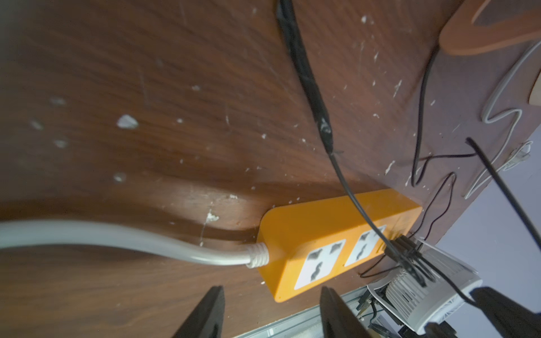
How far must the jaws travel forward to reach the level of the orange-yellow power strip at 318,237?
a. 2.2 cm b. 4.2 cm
a. 2.2 cm
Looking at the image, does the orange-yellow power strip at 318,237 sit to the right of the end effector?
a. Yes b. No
a. Yes
